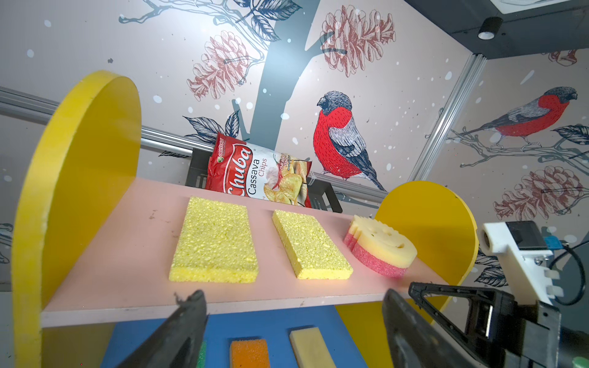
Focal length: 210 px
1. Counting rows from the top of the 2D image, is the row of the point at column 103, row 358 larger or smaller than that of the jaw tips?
larger
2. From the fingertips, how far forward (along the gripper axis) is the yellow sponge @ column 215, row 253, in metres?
0.088 metres
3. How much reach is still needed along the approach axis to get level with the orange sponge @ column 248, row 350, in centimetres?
14.9 centimetres
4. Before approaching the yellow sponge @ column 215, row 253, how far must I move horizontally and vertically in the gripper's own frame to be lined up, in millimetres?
left: 73 millimetres, down: 62 millimetres
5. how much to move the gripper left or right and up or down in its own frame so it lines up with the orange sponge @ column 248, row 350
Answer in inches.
left: 3.1 inches, down: 13.7 inches
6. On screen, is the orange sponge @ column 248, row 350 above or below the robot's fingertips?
below
